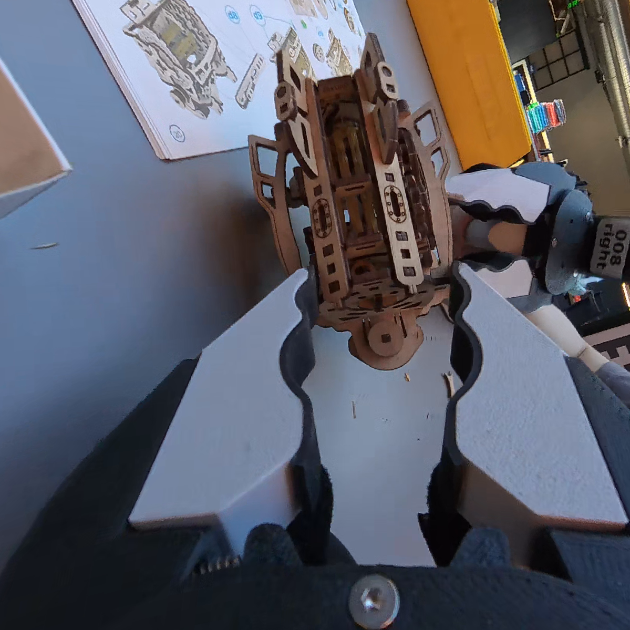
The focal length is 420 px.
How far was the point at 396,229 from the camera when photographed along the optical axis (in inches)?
5.28

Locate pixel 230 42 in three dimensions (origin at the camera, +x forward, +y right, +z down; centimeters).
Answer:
(20.2, -3.6, -12.6)

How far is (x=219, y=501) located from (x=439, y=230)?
0.111 meters

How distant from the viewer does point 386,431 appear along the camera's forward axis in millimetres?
237

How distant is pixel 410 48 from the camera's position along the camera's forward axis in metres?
0.517

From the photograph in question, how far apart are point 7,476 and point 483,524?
98 mm

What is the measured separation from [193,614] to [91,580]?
0.018 meters

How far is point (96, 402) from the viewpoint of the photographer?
0.121 m

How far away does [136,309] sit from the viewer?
13.6 centimetres

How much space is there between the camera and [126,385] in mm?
128

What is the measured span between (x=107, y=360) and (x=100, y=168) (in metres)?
0.057

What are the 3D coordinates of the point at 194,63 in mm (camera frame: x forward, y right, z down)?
(181, -46, -103)

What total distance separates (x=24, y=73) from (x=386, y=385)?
0.203 metres

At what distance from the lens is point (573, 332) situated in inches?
18.27

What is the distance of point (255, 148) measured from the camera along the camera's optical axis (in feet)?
0.527

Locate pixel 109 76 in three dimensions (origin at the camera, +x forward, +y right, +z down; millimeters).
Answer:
(148, -63, -77)

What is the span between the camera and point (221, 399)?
8.8 centimetres
